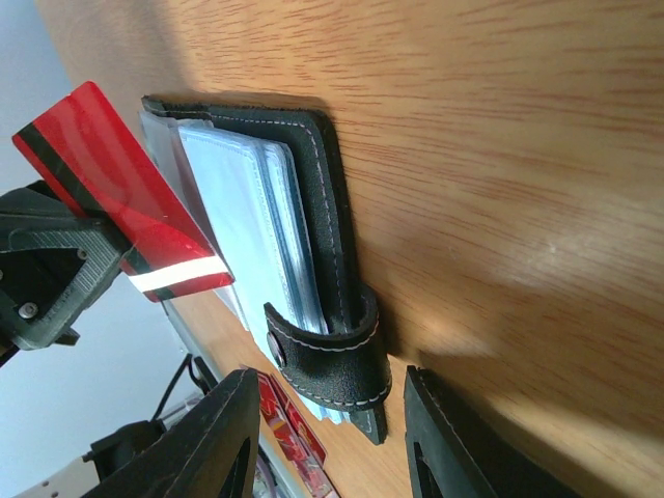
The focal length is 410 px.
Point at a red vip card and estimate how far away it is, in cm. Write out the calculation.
Location: (79, 144)
Edge pixels: (51, 108), (187, 293)
Apparent span = sqrt((187 - 51)**2 + (293 - 108)**2) = 230 px
True span ~ 8.5 cm
Depth = focal length * true span / apparent span = 410 * 8.5 / 230 = 15.2 cm
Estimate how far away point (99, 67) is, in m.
0.28
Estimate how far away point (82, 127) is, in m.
0.14
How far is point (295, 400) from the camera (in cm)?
21.4
